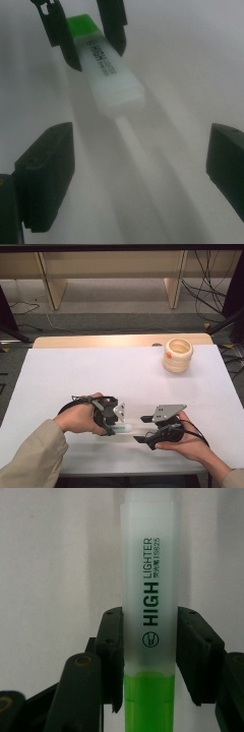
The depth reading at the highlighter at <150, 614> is eight centimetres.
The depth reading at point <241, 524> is fourteen centimetres.
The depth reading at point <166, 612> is eight centimetres.
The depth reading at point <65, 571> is fifteen centimetres.
